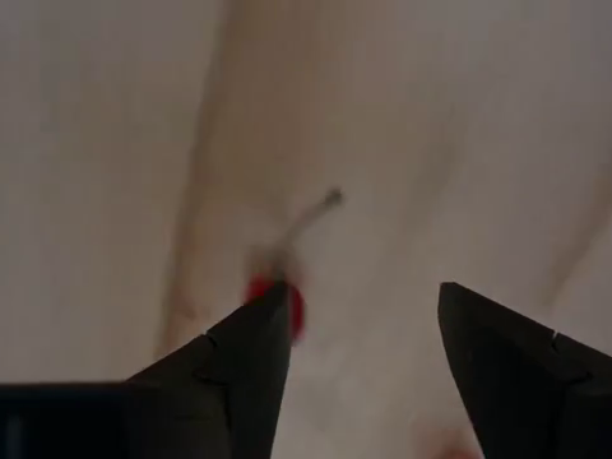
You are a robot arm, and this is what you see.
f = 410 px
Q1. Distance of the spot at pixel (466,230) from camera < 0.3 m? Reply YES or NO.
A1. YES.

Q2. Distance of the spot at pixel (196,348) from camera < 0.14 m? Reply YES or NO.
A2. YES.

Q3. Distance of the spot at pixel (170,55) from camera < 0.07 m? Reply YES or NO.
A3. NO.

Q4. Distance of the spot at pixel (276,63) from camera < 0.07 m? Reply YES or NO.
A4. NO.

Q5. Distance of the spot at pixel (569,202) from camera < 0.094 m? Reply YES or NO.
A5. NO.

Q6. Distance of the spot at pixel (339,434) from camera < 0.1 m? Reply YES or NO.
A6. NO.

